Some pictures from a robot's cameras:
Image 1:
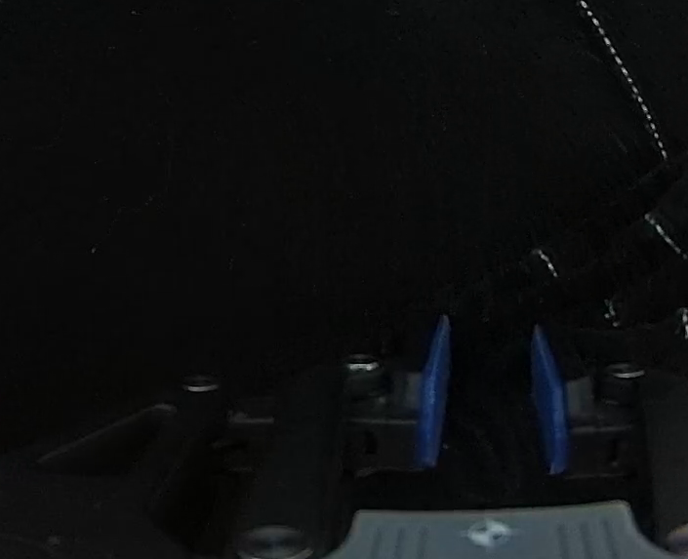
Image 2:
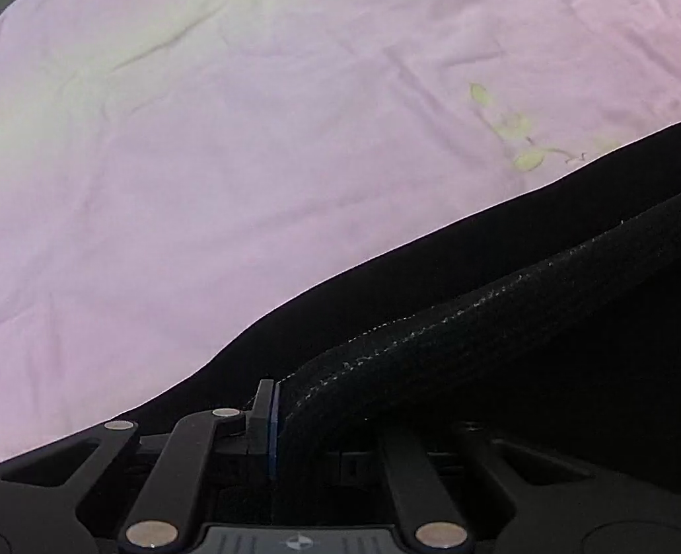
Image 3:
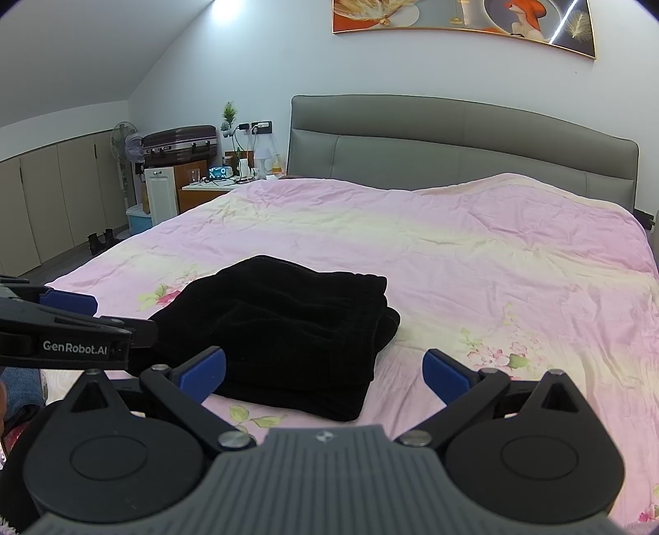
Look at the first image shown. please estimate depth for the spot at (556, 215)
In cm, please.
Roughly 15.5 cm.
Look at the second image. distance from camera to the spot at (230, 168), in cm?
Roughly 29.2 cm.
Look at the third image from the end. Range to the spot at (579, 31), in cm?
Roughly 15.1 cm.
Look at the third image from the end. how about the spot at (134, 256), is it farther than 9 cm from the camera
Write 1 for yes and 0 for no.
1
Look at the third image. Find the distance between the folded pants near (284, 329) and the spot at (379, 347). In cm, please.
Roughly 14.7 cm.
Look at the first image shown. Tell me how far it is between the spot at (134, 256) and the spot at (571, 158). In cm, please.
Roughly 9.6 cm.
